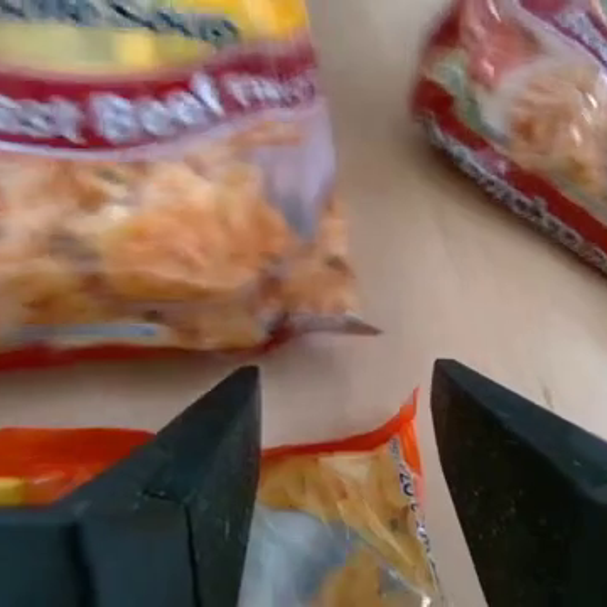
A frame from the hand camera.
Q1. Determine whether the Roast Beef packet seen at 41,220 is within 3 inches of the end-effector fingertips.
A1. Yes.

